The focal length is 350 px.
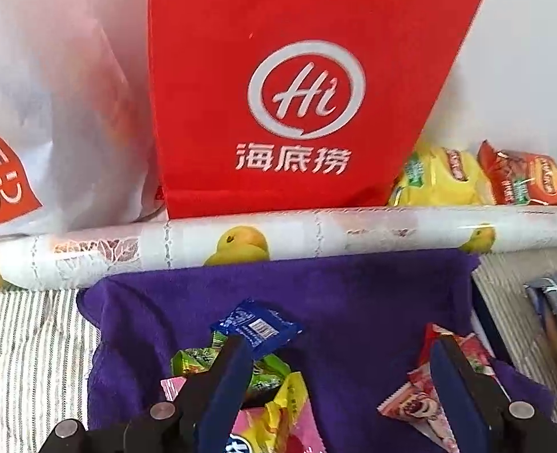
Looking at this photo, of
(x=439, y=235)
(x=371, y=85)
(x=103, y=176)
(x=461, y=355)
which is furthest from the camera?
(x=439, y=235)

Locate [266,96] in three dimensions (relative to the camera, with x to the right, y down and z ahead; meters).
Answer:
(-0.011, -0.093, 0.240)

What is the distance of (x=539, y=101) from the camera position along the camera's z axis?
388 mm

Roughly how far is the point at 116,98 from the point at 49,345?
0.212 metres

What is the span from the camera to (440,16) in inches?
7.68

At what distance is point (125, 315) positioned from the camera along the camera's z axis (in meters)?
0.245

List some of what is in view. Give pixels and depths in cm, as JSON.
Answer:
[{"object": "duck-print roll", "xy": [257, 243], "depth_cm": 27.4}, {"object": "red paper bag", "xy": [302, 83], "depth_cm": 23.3}, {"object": "purple cloth", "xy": [359, 306], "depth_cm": 30.0}]

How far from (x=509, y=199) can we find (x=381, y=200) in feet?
0.706

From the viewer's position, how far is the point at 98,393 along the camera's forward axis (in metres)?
0.194

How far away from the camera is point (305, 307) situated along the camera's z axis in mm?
295

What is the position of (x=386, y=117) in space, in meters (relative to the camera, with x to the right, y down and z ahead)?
(0.084, -0.089, 0.264)

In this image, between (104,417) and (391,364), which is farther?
(391,364)

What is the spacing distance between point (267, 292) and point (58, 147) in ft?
0.663

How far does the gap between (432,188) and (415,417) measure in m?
0.250

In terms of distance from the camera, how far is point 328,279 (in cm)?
29.8

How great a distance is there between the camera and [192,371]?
195 millimetres

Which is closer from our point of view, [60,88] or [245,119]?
[60,88]

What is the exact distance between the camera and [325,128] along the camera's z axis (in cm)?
26.7
